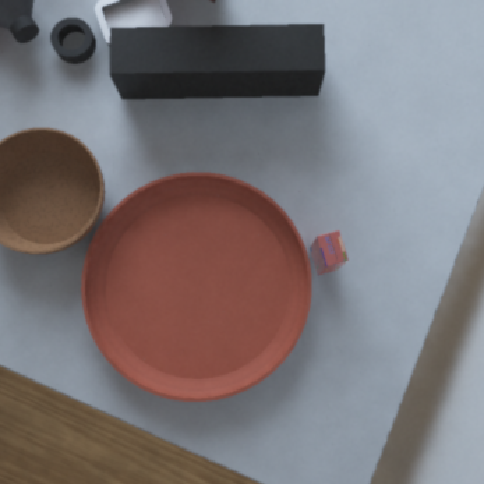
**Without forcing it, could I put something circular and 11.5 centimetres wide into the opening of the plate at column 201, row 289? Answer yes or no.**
Yes.

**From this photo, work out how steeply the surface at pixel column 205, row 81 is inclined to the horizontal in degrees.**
90°.

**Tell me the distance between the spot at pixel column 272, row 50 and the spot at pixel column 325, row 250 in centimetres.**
22.4 centimetres.

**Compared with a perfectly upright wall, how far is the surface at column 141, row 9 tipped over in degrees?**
90°.

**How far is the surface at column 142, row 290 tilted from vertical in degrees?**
90°.

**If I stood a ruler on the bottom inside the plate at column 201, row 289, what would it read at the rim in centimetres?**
1.9 centimetres.

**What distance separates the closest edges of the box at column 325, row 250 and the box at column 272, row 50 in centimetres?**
17.5 centimetres.

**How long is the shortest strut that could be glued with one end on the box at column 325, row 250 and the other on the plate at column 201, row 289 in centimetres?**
0.7 centimetres.

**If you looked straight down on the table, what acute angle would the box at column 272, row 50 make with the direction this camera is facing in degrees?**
88°.

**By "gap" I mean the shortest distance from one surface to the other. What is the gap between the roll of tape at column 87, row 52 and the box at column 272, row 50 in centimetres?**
3.4 centimetres.

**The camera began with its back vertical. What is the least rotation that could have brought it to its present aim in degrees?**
80°.

